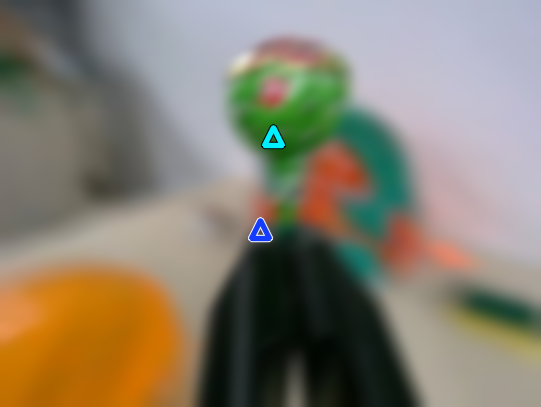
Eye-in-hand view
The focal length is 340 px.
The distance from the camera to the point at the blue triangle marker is 90 mm.
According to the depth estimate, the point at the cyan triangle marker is 89 mm from the camera.
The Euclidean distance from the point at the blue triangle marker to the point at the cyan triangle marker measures 25 mm.
